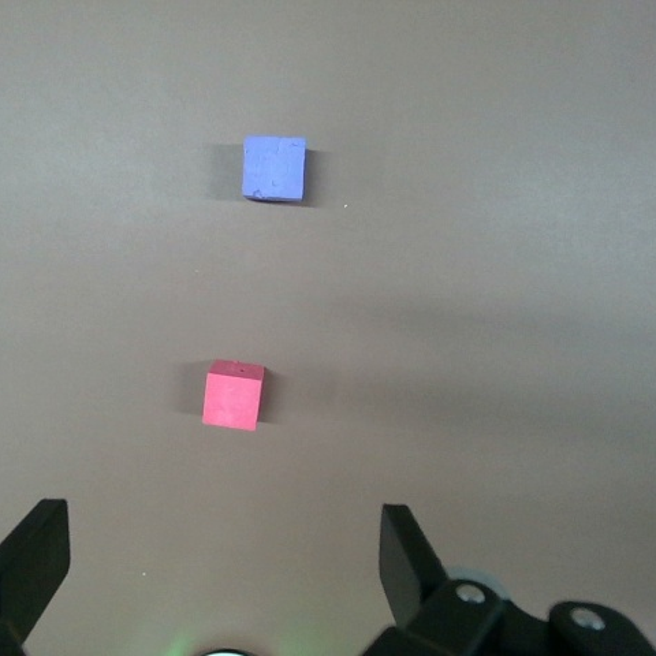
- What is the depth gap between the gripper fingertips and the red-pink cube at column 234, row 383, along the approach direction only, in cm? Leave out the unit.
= 41.3
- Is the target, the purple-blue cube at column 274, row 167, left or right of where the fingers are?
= right
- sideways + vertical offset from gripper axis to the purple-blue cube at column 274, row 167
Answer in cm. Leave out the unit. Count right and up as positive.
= 2.5, 19.6
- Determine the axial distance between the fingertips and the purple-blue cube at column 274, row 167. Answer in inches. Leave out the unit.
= 15.2
